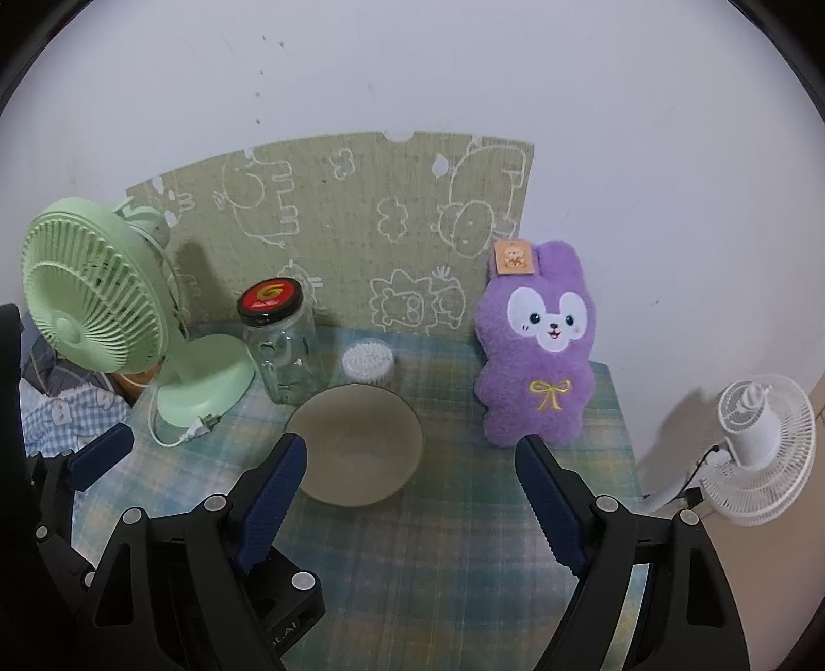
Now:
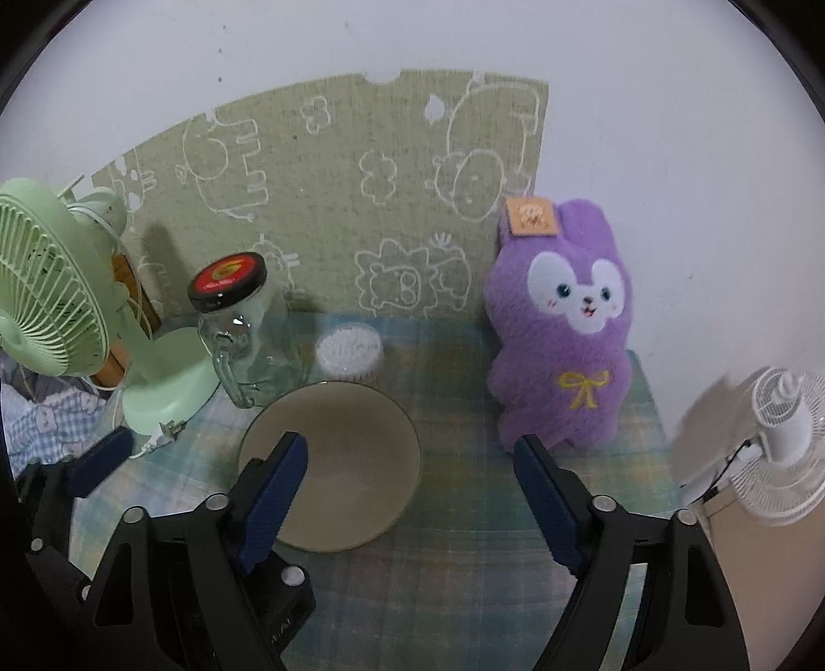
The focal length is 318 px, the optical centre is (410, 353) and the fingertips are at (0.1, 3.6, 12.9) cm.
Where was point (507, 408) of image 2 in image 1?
[490, 408]
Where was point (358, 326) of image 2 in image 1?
[374, 341]
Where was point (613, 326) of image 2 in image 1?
[575, 346]
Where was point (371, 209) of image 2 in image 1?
[385, 244]
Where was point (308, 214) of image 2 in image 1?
[332, 245]
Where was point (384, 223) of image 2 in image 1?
[395, 257]
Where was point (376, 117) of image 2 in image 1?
[392, 170]
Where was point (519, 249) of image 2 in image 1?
[502, 284]
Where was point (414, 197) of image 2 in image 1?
[421, 237]
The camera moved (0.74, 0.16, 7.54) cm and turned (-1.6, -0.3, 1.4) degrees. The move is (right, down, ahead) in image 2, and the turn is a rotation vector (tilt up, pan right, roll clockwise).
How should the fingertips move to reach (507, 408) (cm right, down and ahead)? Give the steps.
Match in image 1: (490, 408)
Lens distortion: too large to triangulate
Estimated depth ≈ 25.7 cm
Right of the camera ≈ 8.2 cm
Down from the camera ≈ 4.6 cm
Offset = (right, down, depth) − fingertips = (8.2, 4.6, 25.7) − (0.1, 3.6, 12.9) = (8.1, 1.0, 12.8) cm
Would the fingertips close on that exact spot? no
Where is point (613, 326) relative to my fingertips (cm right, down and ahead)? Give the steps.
Match in image 1: (575, 346)
Lens distortion: too large to triangulate
Estimated depth ≈ 21.5 cm
Right of the camera ≈ 16.1 cm
Down from the camera ≈ -2.1 cm
Offset = (right, down, depth) − fingertips = (16.1, -2.1, 21.5) − (0.1, 3.6, 12.9) = (16.0, -5.7, 8.6) cm
Would the fingertips close on that exact spot? no
